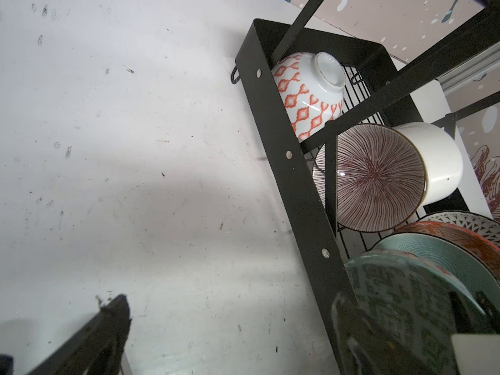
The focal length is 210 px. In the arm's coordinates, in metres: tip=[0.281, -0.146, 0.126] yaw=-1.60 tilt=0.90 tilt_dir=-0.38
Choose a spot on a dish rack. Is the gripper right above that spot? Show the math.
Dish rack: at (378, 100)
Where the gripper would land: (178, 286)
Offset right in the image: about 0.089 m
Offset up in the image: about 0.107 m
Image right, in the arm's axes = (cos(yaw), sin(yaw)) = (cos(-1.60), sin(-1.60)) = (-0.029, -1.000)
Image up, in the arm's axes = (-sin(yaw), cos(yaw)) = (1.000, -0.029)
Move = offset right * image right + offset up * image up = 0.089 * (-0.029, -1.000) + 0.107 * (1.000, -0.029) = (0.104, -0.092) m
Target = tip + move = (0.281, -0.146) + (0.104, -0.092) = (0.385, -0.238) m
Distance to move = sqrt(0.104^2 + (-0.092)^2) = 0.139 m
Lined up (within 0.02 m)? 0.139 >= 0.02, so no
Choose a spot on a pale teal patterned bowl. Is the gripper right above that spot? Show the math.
Pale teal patterned bowl: at (432, 247)
Where the gripper would land: (178, 286)
Offset right in the image: about 0.236 m
Offset up in the image: about 0.031 m
Image right, in the arm's axes = (cos(yaw), sin(yaw)) = (cos(-1.60), sin(-1.60)) = (-0.029, -1.000)
Image up, in the arm's axes = (-sin(yaw), cos(yaw)) = (1.000, -0.029)
Move = offset right * image right + offset up * image up = 0.236 * (-0.029, -1.000) + 0.031 * (1.000, -0.029) = (0.024, -0.237) m
Target = tip + move = (0.281, -0.146) + (0.024, -0.237) = (0.305, -0.383) m
Distance to move = sqrt(0.024^2 + (-0.237)^2) = 0.238 m
Lined up (within 0.02 m)? 0.238 >= 0.02, so no
